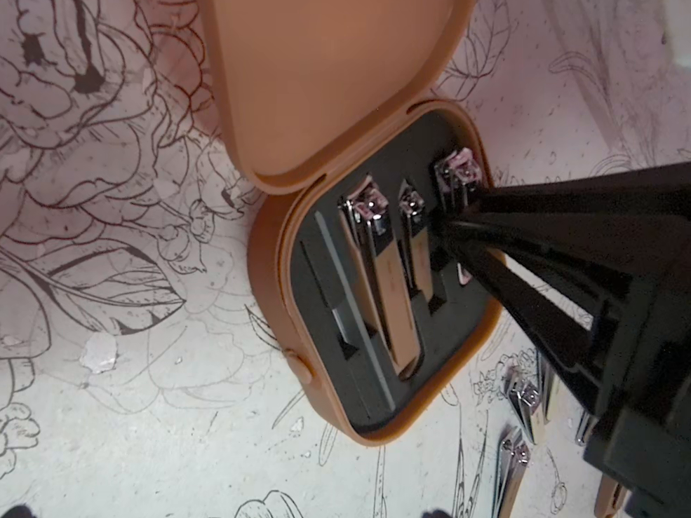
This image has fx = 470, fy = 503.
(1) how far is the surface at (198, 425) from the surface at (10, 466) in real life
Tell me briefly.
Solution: Looks like 6.1 cm.
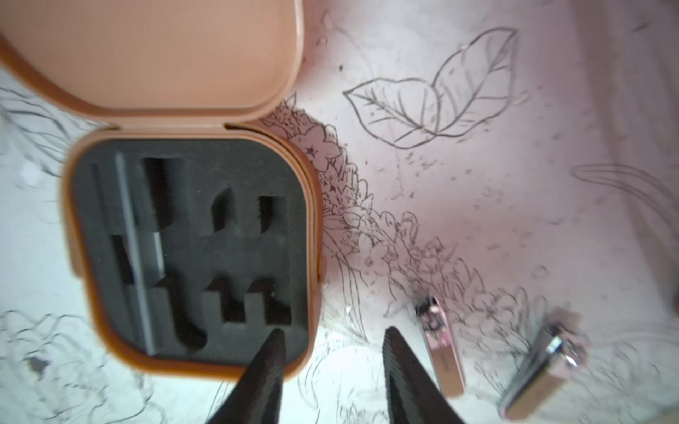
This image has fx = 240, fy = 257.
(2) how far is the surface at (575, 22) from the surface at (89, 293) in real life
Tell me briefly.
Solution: Looks like 22.3 cm.
